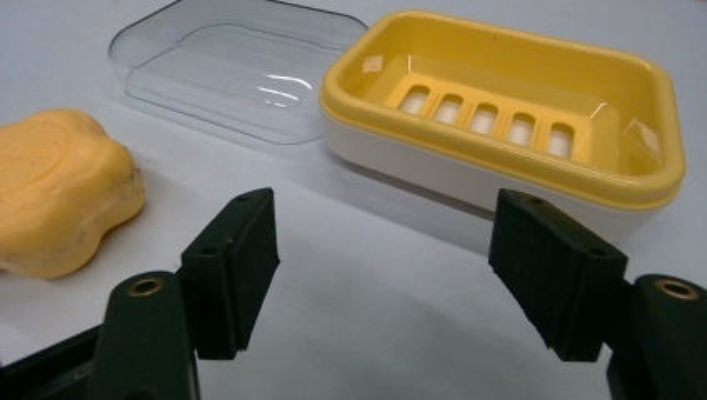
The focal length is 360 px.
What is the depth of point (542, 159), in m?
0.115
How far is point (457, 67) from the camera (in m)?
0.187
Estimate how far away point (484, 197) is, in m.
0.133
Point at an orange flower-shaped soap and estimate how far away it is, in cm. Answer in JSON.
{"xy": [59, 187], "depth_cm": 11.2}
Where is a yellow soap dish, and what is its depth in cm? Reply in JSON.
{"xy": [501, 37], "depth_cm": 17.2}
